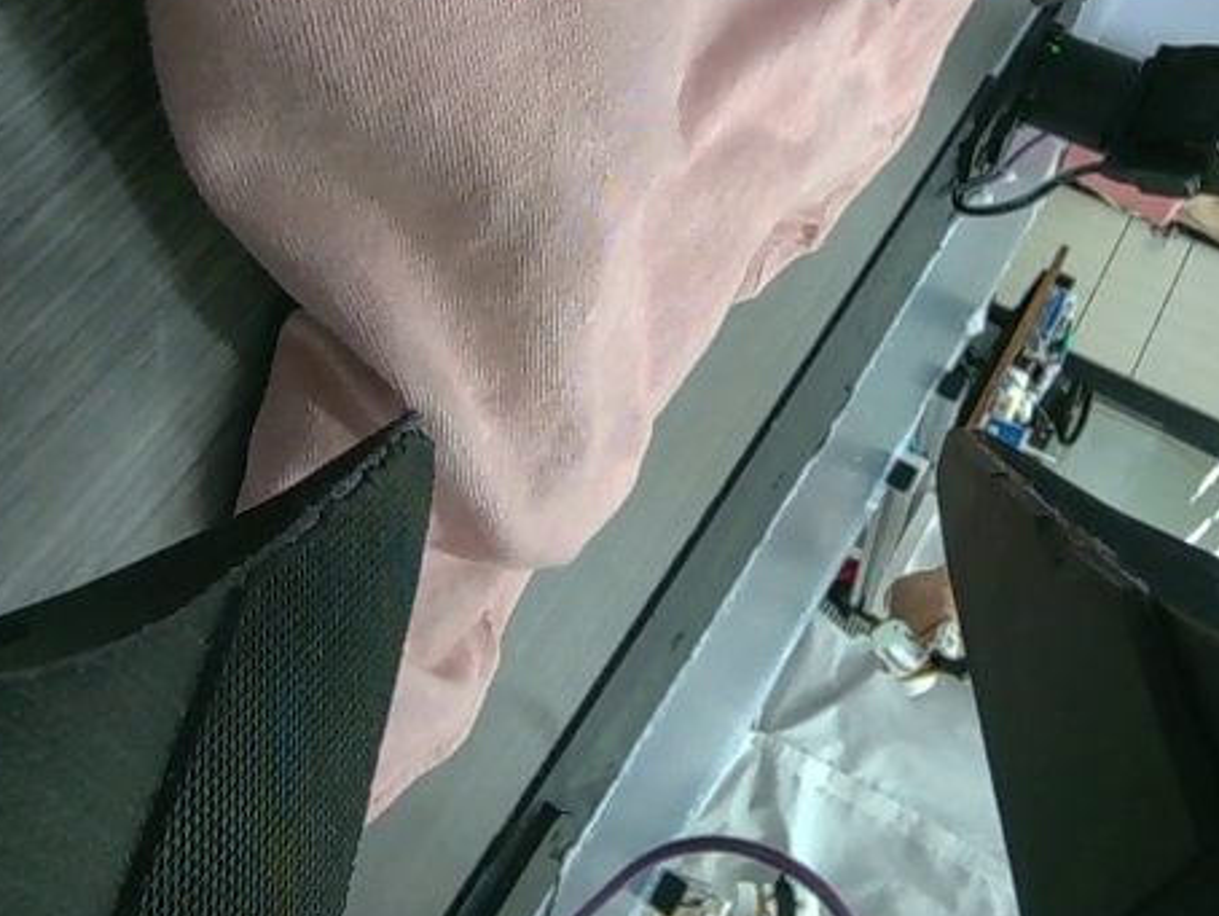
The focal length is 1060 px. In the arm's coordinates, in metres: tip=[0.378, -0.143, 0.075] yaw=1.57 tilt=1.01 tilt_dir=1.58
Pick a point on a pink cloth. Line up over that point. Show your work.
Pink cloth: at (578, 63)
Spot straight below the gripper: (528, 353)
Gap right in the picture ≈ 0.018 m
Gap up in the picture ≈ 0.042 m
Picture right, in the arm's axes = (cos(yaw), sin(yaw)) = (cos(1.57), sin(1.57)) = (0.001, 1.000)
Picture up, in the arm's axes = (-sin(yaw), cos(yaw)) = (-1.000, 0.001)
Move = gap right * picture right + gap up * picture up = 0.018 * (0.001, 1.000) + 0.042 * (-1.000, 0.001) = (-0.042, 0.018) m
Goal = tip + move = (0.378, -0.143) + (-0.042, 0.018) = (0.336, -0.125) m
Length of the move = sqrt((-0.042)^2 + 0.018^2) = 0.046 m
Lined up before moving (within 0.02 m)? 0.046 >= 0.02, so no
